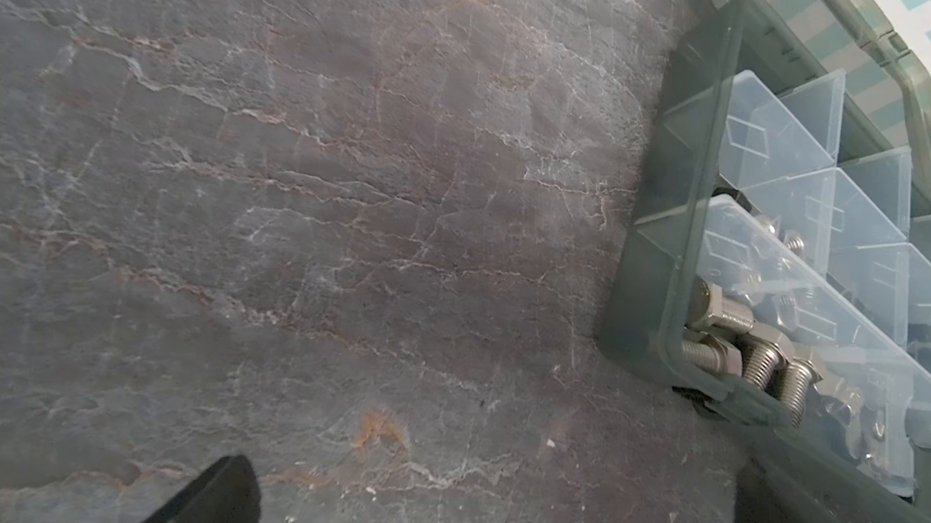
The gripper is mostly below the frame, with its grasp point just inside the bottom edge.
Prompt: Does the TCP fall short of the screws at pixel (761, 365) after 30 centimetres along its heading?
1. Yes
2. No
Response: 2

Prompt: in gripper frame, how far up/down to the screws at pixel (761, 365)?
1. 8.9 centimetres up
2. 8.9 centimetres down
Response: 2

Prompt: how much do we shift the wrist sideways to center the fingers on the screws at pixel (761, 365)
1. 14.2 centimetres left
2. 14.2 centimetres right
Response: 2

